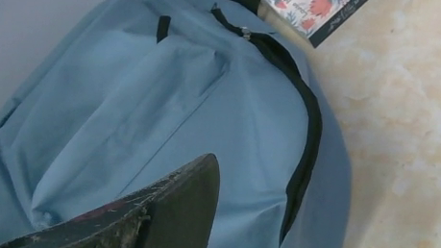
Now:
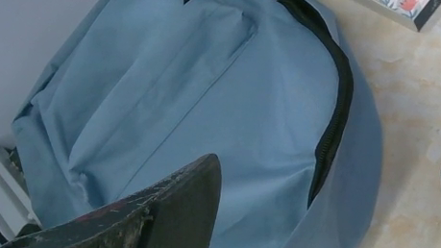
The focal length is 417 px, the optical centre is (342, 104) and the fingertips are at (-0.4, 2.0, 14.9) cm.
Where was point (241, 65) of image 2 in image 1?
[213, 103]
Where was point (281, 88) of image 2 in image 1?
[253, 126]
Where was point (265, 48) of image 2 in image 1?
[237, 86]
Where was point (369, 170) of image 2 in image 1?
[337, 204]
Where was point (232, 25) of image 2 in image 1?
[205, 64]
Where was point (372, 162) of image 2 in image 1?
[340, 196]
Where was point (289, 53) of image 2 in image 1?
[260, 91]
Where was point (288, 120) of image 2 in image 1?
[260, 157]
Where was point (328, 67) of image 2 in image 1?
[297, 105]
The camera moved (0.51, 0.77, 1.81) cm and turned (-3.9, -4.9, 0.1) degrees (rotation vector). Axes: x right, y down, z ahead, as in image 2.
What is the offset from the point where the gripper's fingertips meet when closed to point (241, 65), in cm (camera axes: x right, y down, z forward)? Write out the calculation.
Same point in image 1: (213, 103)
Lens distortion: small
With the camera's turn undone = (213, 103) rotated by (3.9, 4.9, -0.1) degrees = (251, 75)
Disparity in x = 251 - 241 = 10 px
Pixels from centre = 251 - 342 = -91 px
Depth = (focal length * move right - pixels from centre * move ahead) / disparity = (417 * 0.51 - (-91) * 1.81) / 10 = (212.67 - (-164.71)) / 10 = 377.38 / 10 = 37.7 cm
Right of the camera = (x - centre x) * depth / focal length = (241 - 342) * 37.7 / 417 = -9.1 cm
Down from the camera = (y - centre y) * depth / focal length = (65 - 104) * 37.7 / 417 = -3.5 cm
Offset = (right, down, depth) - fingertips = (-9.1, -3.5, 37.7) - (-0.4, 2.0, 14.9) = (-8.7, -5.5, 22.8) cm
Between the fingers? no
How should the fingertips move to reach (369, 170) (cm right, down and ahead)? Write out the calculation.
Same point in image 1: (337, 204)
Lens distortion: small
With the camera's turn undone = (337, 204) rotated by (3.9, 4.9, -0.1) degrees = (373, 175)
Disparity in y = 175 - 170 = 5 px, too small to triangulate
Depth by eye ≈ 34.7 cm
Right of the camera = (x - centre x) * depth / focal length = (369 - 342) * 34.7 / 417 = 2.2 cm
Down from the camera = (y - centre y) * depth / focal length = (170 - 104) * 34.7 / 417 = 5.5 cm
Offset = (right, down, depth) - fingertips = (2.2, 5.5, 34.7) - (-0.4, 2.0, 14.9) = (2.6, 3.5, 19.8) cm
Between the fingers? no
